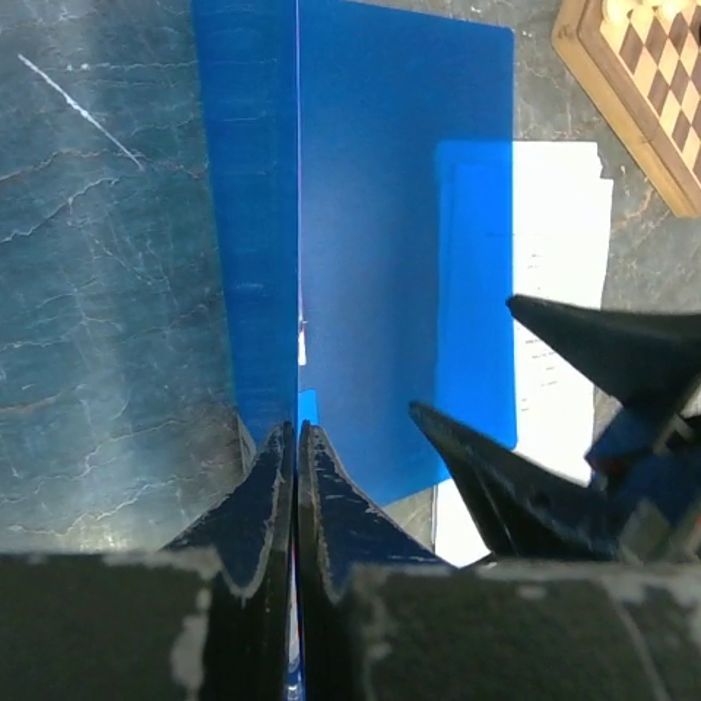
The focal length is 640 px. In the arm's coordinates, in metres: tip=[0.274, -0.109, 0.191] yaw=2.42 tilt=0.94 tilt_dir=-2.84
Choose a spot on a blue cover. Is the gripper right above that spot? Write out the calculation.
Blue cover: pixel (405, 72)
Spot straight below the gripper: (70, 352)
Error right in the picture ≈ 0.211 m
Error up in the picture ≈ 0.163 m
Picture right, in the arm's axes = (cos(yaw), sin(yaw)) = (cos(2.42), sin(2.42)) = (-0.751, 0.661)
Picture up, in the arm's axes = (-sin(yaw), cos(yaw)) = (-0.661, -0.751)
Move = error right × picture right + error up × picture up = 0.211 × (-0.751, 0.661) + 0.163 × (-0.661, -0.751) = (-0.266, 0.017) m
Target = tip + move = (0.274, -0.109) + (-0.266, 0.017) = (0.008, -0.092) m
Length of the move = √((-0.266)² + 0.017²) = 0.267 m
Lined up (within 0.02 m)? 0.267 ≥ 0.02, so no
